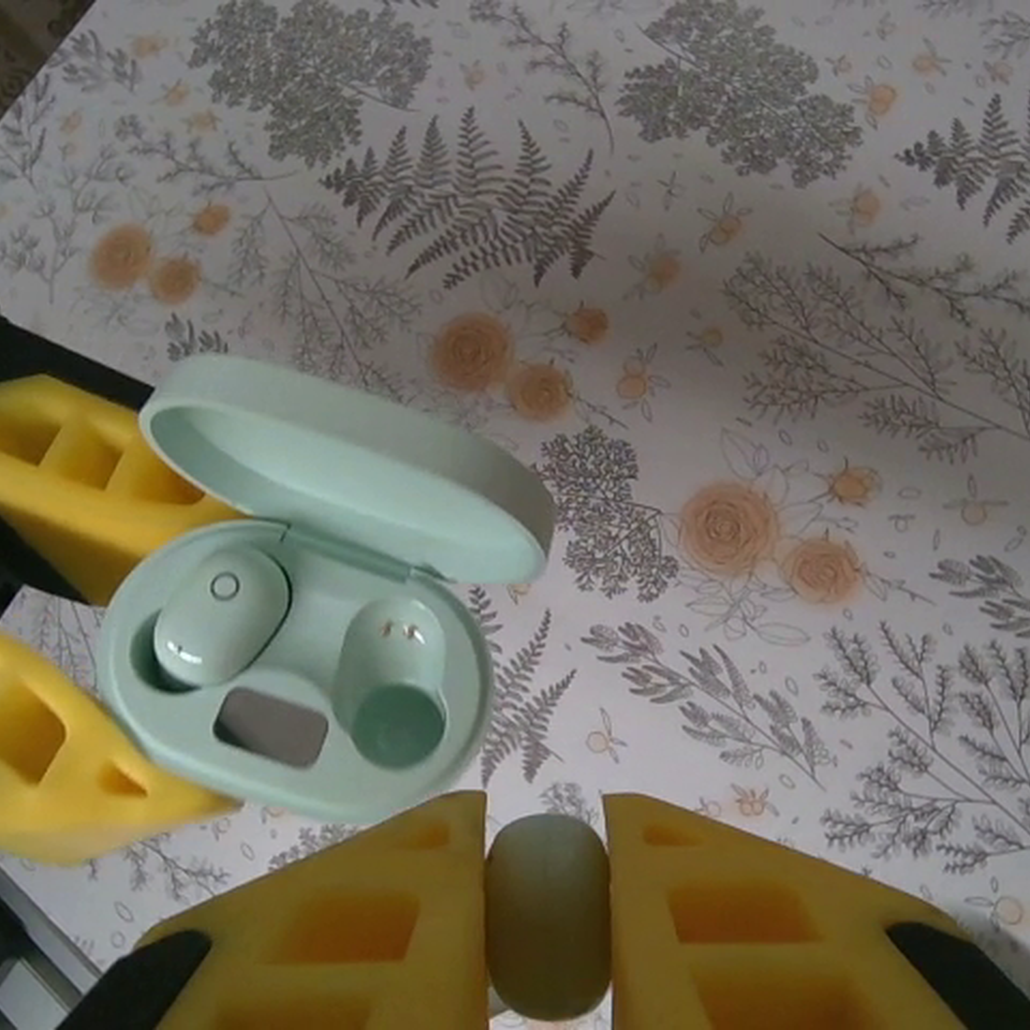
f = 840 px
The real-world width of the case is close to 53 millimetres.
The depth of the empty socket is 129 millimetres.
